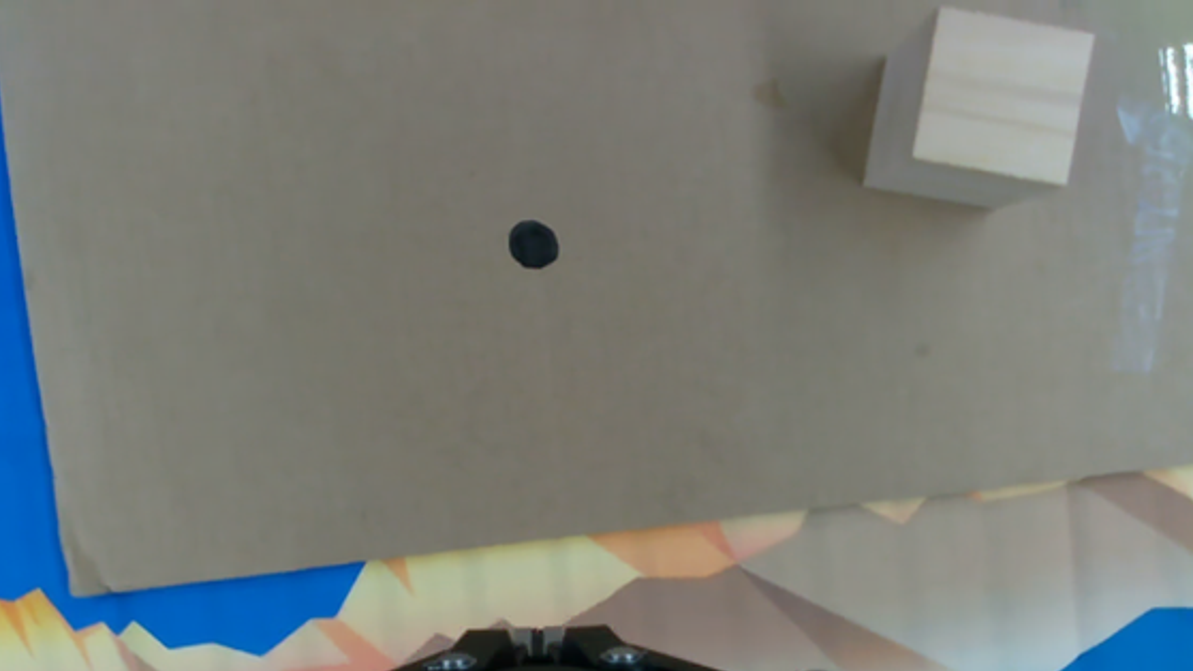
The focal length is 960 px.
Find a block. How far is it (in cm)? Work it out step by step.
Location: (986, 75)
Endpoints: (881, 92), (1075, 127)
Size in pixels = √((1075 − 881)² + (127 − 92)²) = 197 px
True size ≈ 7.7 cm
Distance from the camera = focal length × true size / size in pixels = 960 × 7.7 / 197 = 37.5 cm
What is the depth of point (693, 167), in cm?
43.2
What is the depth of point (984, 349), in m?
0.435
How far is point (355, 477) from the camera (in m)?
0.439
